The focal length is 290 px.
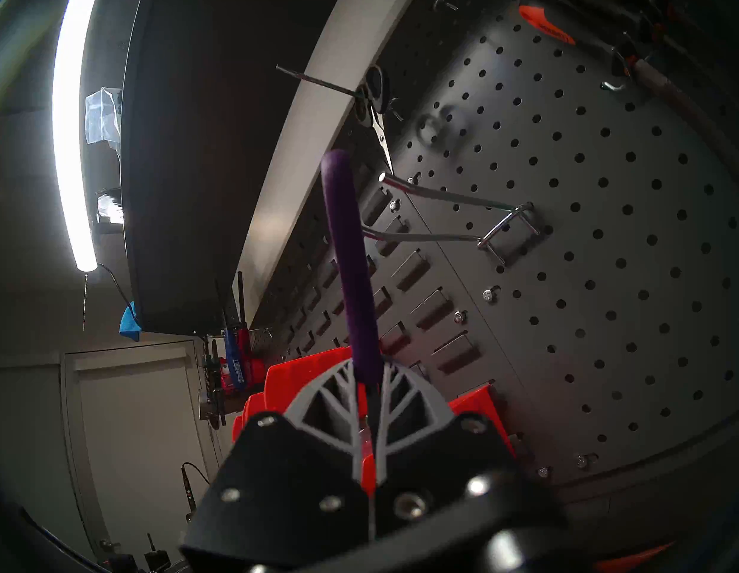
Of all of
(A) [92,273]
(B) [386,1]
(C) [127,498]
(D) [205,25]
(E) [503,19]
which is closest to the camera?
(E) [503,19]

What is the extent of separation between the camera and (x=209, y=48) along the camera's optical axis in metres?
0.385

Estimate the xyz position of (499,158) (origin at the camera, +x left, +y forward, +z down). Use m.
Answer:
(-0.111, 0.236, -0.110)

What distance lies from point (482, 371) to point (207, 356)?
2.234 ft

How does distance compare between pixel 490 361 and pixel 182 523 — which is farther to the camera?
pixel 182 523

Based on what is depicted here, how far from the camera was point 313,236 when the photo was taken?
0.498 meters

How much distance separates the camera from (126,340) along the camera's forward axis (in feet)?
6.990

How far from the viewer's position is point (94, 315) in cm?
207.7

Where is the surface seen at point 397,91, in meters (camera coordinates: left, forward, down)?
(-0.034, 0.327, -0.234)

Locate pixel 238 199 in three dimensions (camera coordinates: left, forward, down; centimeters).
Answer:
(31.5, 67.5, -21.0)

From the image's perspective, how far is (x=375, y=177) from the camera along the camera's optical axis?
0.366 m

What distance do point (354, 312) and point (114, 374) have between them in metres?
2.798

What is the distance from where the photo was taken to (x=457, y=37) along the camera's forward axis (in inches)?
9.98

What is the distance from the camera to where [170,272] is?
2.512ft

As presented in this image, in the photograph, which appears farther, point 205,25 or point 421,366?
point 205,25

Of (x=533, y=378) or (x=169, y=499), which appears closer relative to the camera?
(x=533, y=378)

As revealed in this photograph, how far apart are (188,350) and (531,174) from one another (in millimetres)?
2821

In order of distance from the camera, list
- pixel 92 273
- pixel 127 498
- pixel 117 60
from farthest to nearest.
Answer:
pixel 127 498 > pixel 92 273 > pixel 117 60

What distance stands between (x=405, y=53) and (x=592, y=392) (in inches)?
15.48

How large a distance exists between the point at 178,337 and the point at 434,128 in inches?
110.32

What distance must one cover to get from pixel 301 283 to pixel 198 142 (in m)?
0.340

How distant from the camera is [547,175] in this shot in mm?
207

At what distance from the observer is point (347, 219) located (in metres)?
0.093
